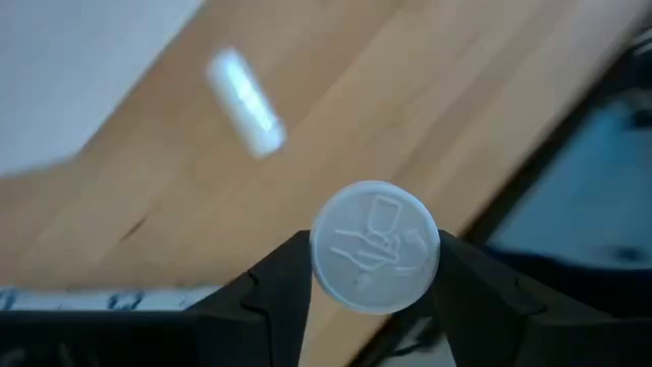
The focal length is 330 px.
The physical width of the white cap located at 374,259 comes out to 4 centimetres.
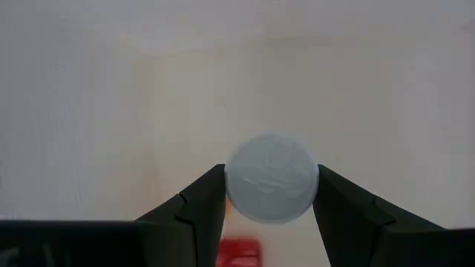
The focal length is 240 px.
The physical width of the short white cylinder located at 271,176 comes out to 4 centimetres.
